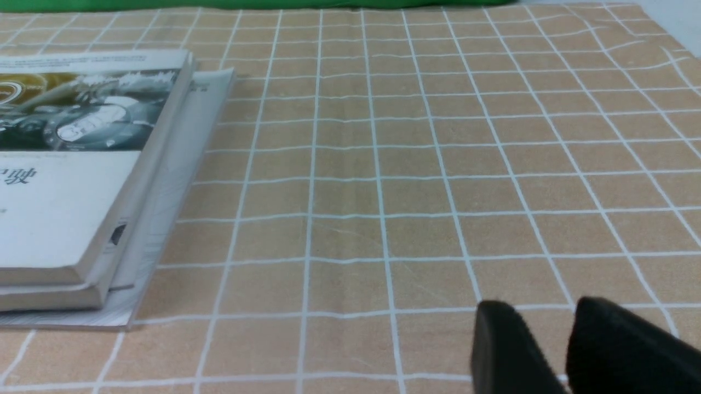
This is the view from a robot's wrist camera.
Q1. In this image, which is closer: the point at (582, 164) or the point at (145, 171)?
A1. the point at (145, 171)

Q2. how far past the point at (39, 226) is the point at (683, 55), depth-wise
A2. approximately 25.3 cm

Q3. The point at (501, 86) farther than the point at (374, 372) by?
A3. approximately 22.9 cm

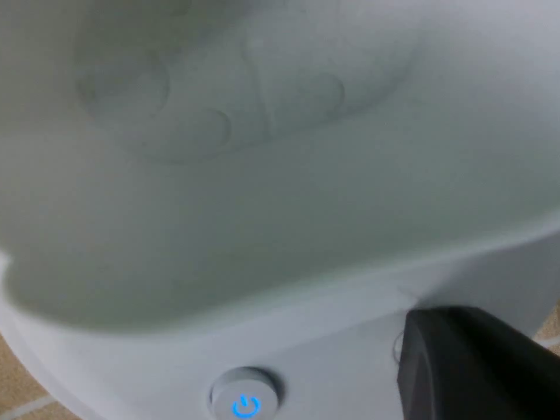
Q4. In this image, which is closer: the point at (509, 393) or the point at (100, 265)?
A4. the point at (100, 265)

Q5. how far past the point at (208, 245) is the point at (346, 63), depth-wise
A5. approximately 3.4 cm

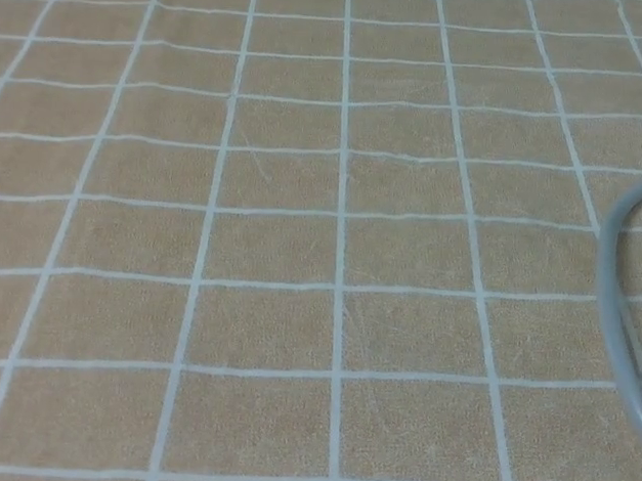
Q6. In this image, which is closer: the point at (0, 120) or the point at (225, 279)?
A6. the point at (225, 279)

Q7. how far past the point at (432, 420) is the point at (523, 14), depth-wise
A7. approximately 21.6 cm

